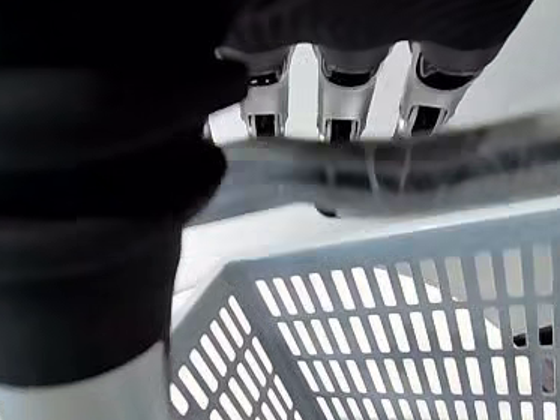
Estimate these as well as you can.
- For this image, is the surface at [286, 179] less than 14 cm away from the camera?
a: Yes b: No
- a
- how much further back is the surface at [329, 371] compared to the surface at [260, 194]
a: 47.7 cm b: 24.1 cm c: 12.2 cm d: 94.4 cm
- b
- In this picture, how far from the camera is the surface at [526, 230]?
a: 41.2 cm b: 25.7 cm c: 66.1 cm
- b
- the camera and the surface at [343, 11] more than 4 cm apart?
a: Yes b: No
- a
